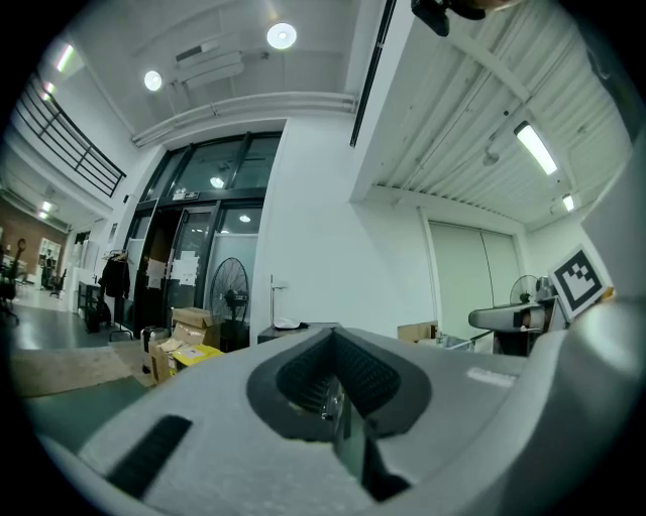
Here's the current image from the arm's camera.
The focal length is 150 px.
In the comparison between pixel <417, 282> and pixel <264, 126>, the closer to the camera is pixel <417, 282>.
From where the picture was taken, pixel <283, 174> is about 2.07 m away.
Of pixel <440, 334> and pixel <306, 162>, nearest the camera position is pixel <440, 334>.
